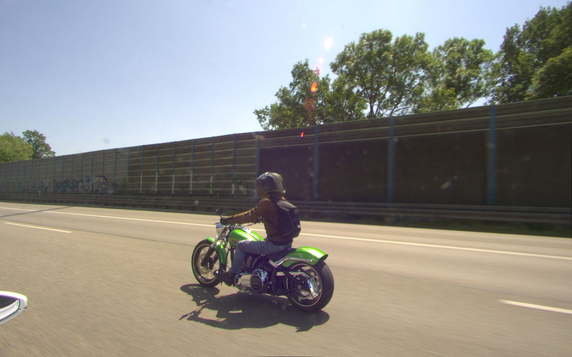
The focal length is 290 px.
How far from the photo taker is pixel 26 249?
7.08 meters

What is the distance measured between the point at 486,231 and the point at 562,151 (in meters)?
4.24

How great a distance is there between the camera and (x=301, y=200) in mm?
3504

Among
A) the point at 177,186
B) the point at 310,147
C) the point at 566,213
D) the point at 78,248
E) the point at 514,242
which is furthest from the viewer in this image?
the point at 177,186

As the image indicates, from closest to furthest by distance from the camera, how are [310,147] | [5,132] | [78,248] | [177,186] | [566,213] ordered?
[78,248] → [566,213] → [310,147] → [177,186] → [5,132]

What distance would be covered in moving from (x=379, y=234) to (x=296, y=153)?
8.19 m

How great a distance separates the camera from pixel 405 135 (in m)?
13.9

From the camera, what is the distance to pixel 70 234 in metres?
9.37

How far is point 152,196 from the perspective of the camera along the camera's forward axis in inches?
930

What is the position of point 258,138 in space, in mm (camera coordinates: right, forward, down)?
(-1767, 18381, -2763)

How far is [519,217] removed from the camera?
34.4 feet

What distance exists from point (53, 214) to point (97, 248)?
12800mm

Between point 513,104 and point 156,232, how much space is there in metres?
14.5

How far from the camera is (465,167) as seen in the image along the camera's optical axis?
12.5 meters

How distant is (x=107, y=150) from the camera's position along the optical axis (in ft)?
89.6

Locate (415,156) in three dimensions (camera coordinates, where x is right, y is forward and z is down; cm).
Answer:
(596, 1353, -125)

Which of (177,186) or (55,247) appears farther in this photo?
(177,186)

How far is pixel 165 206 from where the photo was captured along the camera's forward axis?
73.5 ft

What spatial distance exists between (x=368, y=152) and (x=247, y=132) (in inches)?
319

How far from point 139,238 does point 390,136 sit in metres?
11.5

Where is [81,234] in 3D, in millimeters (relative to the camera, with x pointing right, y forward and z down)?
(-6629, 9457, 1573)

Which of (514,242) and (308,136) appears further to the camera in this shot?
(308,136)

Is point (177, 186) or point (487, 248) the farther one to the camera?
point (177, 186)
